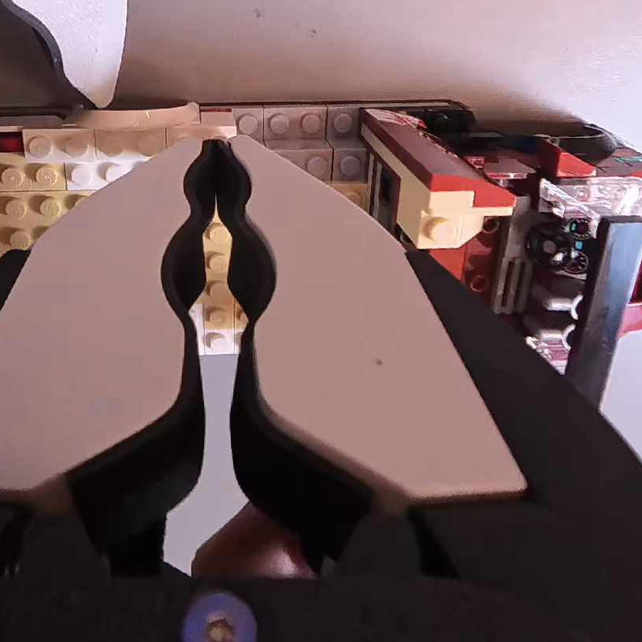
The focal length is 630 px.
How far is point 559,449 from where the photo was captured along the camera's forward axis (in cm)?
7.7

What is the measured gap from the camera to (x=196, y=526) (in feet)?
0.77

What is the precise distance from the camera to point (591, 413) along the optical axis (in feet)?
0.27

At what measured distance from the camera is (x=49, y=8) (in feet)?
0.31

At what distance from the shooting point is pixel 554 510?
7.2 cm

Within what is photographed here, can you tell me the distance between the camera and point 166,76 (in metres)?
0.15

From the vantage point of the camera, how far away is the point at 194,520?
0.765 feet

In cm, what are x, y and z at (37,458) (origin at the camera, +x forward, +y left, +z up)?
(6.7, 3.0, -1.4)

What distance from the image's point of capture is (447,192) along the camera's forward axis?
0.395ft

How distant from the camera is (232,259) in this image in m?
0.10

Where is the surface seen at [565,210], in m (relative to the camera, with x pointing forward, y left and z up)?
(0.140, -0.049, 0.025)

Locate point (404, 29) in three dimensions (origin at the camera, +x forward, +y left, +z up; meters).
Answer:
(0.154, -0.020, 0.075)
